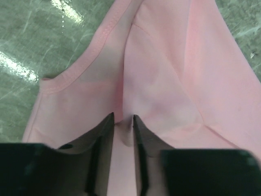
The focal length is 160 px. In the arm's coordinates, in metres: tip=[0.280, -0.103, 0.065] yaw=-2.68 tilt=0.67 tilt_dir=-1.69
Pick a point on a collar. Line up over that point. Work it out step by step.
Collar: pixel (93, 50)
Spot straight below the gripper: (107, 99)
Gap right in the picture: about -0.013 m
Gap up in the picture: about 0.059 m
Picture right, in the arm's axes = (cos(yaw), sin(yaw)) = (cos(-2.68), sin(-2.68)) = (-0.895, -0.445)
Picture up, in the arm's axes = (-sin(yaw), cos(yaw)) = (0.445, -0.895)
Move = gap right * picture right + gap up * picture up = -0.013 * (-0.895, -0.445) + 0.059 * (0.445, -0.895) = (0.038, -0.047) m
New position = tip + move = (0.280, -0.103) + (0.038, -0.047) = (0.318, -0.150) m
Length of the move = sqrt(0.038^2 + (-0.047)^2) = 0.060 m
Already lined up (within 0.02 m)? 0.060 >= 0.02, so no
